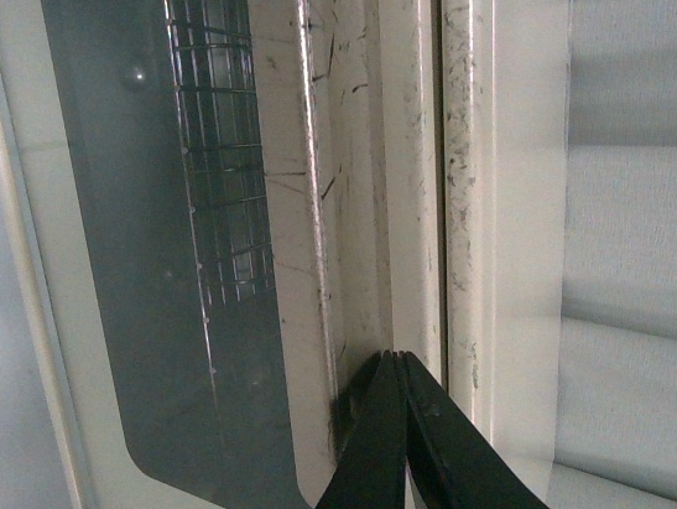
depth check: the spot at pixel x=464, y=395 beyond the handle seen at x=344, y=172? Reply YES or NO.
YES
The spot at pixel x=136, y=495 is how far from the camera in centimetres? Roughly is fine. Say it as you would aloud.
Nineteen centimetres
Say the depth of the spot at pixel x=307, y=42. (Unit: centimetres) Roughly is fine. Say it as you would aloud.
Eight centimetres
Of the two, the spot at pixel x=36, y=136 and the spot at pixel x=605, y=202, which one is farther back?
The spot at pixel x=605, y=202
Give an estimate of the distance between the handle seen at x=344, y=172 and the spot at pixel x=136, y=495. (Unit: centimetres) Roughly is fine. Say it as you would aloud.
Seventeen centimetres
